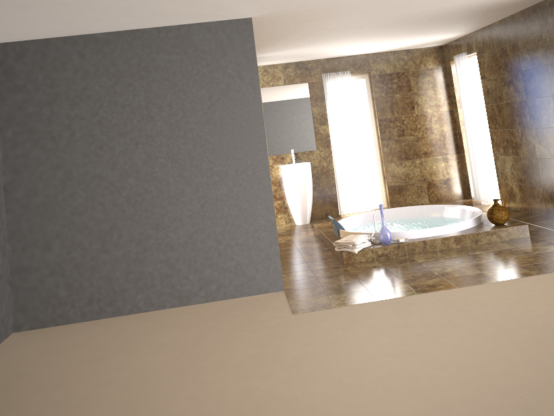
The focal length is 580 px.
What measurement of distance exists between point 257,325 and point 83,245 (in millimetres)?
1766

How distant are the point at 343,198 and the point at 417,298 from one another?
4618 mm

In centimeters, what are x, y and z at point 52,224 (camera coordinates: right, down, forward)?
(-196, 13, 530)

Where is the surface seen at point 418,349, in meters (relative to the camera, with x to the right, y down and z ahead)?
(0.86, 0.82, 3.82)

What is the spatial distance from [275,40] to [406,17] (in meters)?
1.58

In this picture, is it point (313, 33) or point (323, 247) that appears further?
point (323, 247)

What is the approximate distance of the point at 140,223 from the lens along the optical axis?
5.36 metres

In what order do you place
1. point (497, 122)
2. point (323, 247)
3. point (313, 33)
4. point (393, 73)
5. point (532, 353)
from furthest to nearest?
point (393, 73) > point (497, 122) > point (323, 247) > point (313, 33) > point (532, 353)

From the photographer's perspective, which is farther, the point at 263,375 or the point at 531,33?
the point at 531,33

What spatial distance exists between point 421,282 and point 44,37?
3.93m

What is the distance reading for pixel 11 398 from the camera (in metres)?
3.94

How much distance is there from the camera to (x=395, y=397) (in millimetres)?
3253

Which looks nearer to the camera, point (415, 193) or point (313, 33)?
point (313, 33)

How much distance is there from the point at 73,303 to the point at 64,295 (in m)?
0.10

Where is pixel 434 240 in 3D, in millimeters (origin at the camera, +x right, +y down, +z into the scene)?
(1626, 319, 6241)

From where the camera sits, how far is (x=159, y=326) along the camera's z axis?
4.98m

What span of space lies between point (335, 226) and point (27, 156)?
3473 millimetres

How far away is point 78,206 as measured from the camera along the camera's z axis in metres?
5.30

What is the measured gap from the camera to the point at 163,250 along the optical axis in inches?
213

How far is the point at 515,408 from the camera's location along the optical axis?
2.98 m

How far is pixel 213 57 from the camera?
5.24 meters

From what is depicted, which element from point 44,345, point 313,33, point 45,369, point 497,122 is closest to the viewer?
point 45,369

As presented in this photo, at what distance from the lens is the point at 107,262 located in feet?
17.6
